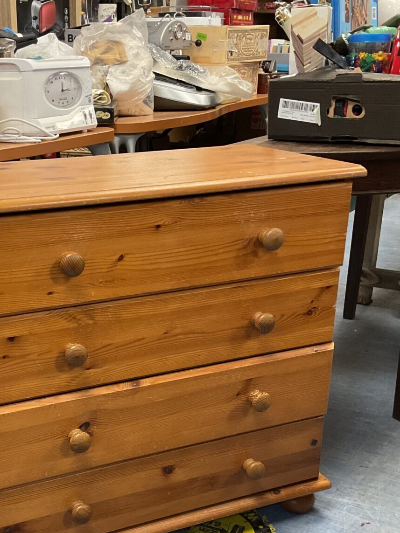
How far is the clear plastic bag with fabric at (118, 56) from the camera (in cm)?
238.5
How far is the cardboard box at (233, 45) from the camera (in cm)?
308.2
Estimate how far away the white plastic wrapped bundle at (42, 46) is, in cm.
212.7
